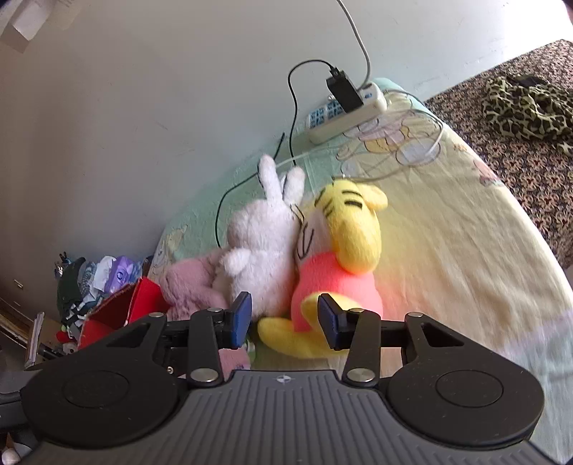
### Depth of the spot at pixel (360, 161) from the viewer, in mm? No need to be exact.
Roughly 401 millimetres from the viewpoint.

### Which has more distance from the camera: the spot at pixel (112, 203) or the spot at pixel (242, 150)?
The spot at pixel (112, 203) is further.

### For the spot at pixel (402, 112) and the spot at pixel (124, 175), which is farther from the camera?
Looks like the spot at pixel (124, 175).

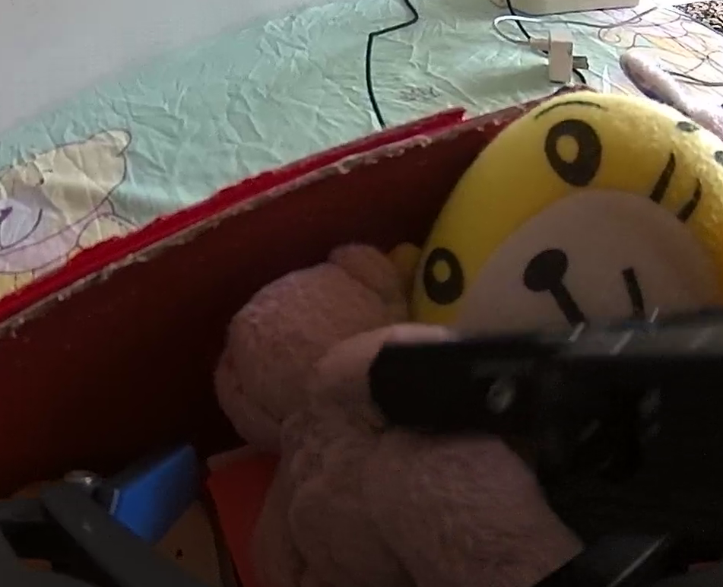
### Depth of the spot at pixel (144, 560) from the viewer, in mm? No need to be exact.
Roughly 71 millimetres from the viewpoint.

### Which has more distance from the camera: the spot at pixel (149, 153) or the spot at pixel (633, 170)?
The spot at pixel (149, 153) is further.

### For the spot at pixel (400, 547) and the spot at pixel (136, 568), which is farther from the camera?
Looks like the spot at pixel (400, 547).

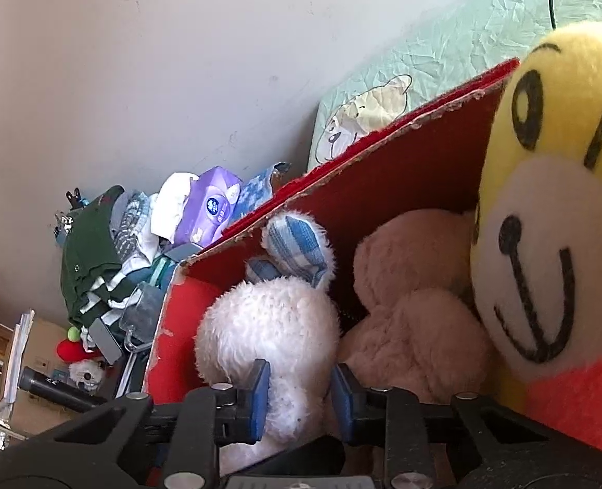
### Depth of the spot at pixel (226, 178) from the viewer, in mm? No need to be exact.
Roughly 659 millimetres from the viewpoint.

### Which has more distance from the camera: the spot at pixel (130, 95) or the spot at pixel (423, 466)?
The spot at pixel (130, 95) is further.

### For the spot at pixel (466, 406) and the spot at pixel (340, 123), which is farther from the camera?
Looks like the spot at pixel (340, 123).

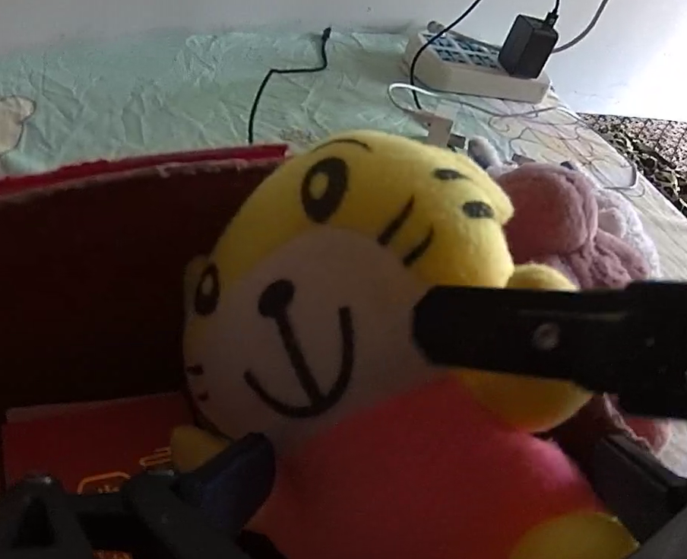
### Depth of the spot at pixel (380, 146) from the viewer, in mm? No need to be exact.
Roughly 153 millimetres from the viewpoint.

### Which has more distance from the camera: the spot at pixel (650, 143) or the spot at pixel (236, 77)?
The spot at pixel (650, 143) is further.

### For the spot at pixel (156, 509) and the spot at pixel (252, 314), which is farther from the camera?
Looks like the spot at pixel (252, 314).

